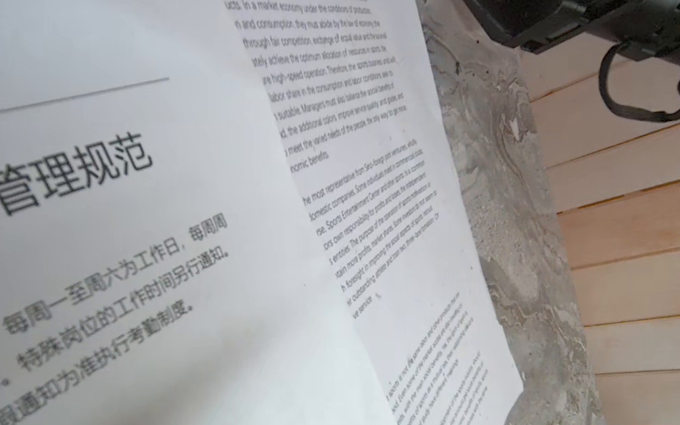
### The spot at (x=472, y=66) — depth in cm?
34

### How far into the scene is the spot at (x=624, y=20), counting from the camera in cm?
27

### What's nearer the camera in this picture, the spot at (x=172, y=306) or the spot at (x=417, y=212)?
spot at (x=172, y=306)

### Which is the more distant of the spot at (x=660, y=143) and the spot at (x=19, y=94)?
spot at (x=660, y=143)

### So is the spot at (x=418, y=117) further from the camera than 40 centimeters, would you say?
no

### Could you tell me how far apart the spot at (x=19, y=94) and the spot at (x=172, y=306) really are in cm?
5

